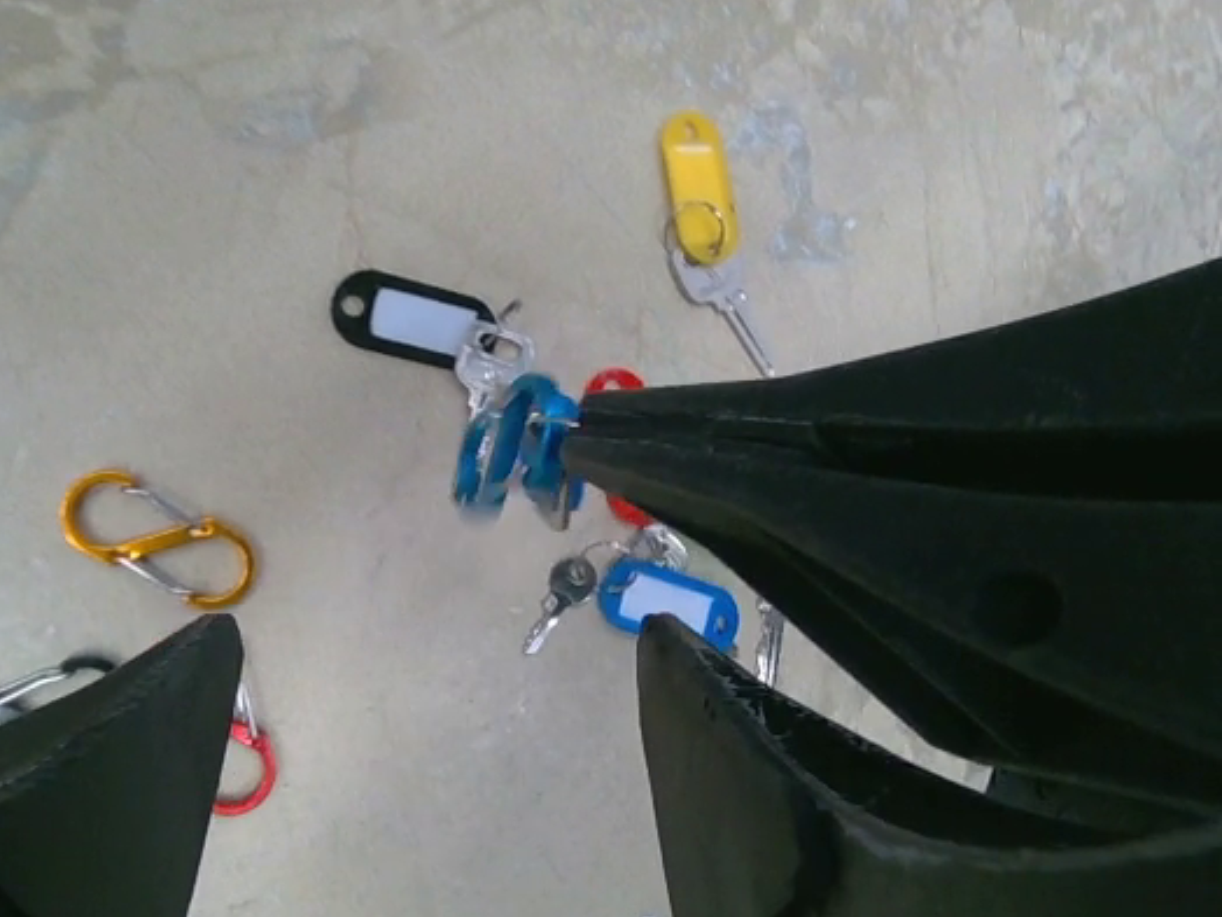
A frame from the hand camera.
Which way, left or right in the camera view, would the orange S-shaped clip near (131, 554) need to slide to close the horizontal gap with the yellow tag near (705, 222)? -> right
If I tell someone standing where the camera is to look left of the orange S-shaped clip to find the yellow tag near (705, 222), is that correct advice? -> no
